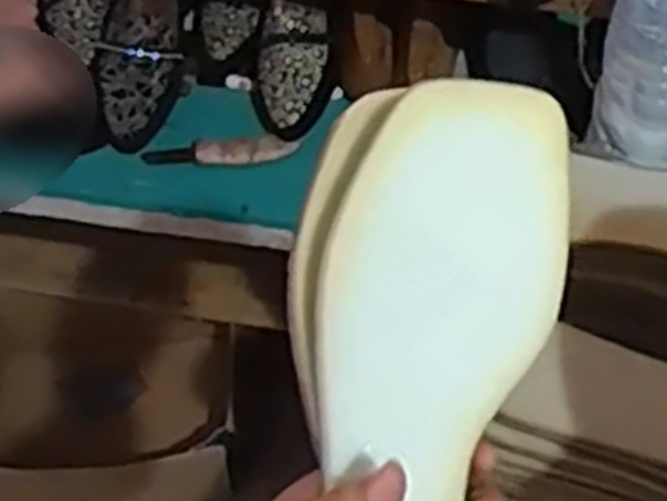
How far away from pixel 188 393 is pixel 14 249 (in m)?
0.301

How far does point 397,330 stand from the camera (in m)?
0.362

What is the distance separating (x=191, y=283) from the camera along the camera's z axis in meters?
1.388

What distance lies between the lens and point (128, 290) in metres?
1.421

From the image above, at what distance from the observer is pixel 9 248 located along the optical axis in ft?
4.551

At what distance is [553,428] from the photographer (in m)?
0.515

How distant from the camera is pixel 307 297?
0.368 meters

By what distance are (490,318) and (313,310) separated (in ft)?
0.198

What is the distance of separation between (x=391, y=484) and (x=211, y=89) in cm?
80.6

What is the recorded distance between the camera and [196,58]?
113.0 cm

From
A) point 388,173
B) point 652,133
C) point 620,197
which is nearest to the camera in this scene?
point 388,173

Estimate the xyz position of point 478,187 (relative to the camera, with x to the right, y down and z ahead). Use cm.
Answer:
(5.0, -2.2, 36.8)

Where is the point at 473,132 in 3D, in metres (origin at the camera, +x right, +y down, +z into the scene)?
(0.049, -0.041, 0.368)

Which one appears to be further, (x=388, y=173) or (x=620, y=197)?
(x=620, y=197)

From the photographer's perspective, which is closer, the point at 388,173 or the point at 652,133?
the point at 388,173

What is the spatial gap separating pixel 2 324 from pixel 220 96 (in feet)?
1.790

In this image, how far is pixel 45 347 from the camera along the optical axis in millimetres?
1471

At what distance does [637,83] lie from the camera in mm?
846

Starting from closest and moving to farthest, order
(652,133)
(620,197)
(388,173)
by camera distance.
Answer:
(388,173) → (620,197) → (652,133)

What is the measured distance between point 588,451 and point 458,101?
0.742 ft

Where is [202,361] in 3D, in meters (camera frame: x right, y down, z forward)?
(-0.176, 0.147, 1.458)

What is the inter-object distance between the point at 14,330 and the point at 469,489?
3.901 feet
